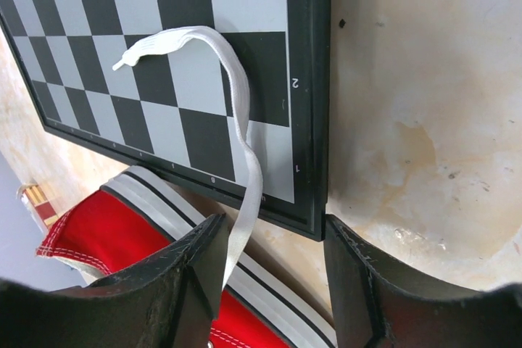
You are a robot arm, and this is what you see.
Which of the white shoelace seen at (x=160, y=43) or the red canvas shoe seen at (x=135, y=217) sits with a smaller gap to the image's lower border? The red canvas shoe
Suppose the red canvas shoe seen at (x=135, y=217) is slid to the left in the camera's view while the gripper stays still. Relative to the gripper, is the red canvas shoe seen at (x=135, y=217) moving away from it or toward it? Away from it
If the next step is grabbing the red canvas shoe seen at (x=135, y=217), which way, left or right in the camera image, should the gripper head? Left
If the photo were rotated a quarter turn clockwise, would the white shoelace seen at (x=160, y=43) end up nearer the bottom or top? Top
Rotate the picture 90 degrees clockwise: which edge, top or bottom, is the white shoelace seen at (x=160, y=43) now closer to? Top
